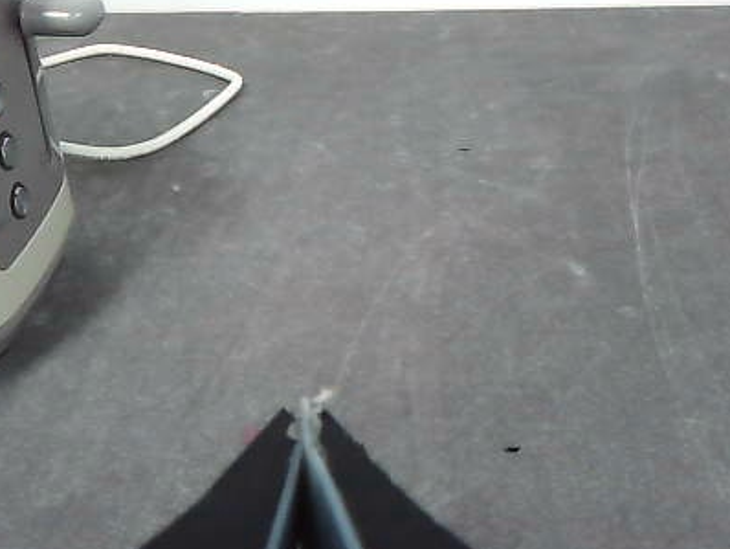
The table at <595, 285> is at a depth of 37.4 cm.
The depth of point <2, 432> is 29.4 cm.
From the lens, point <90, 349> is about 33.3 cm away.
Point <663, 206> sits 43.4 cm from the camera.
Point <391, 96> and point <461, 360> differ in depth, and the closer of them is point <461, 360>.
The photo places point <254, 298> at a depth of 36.5 cm.
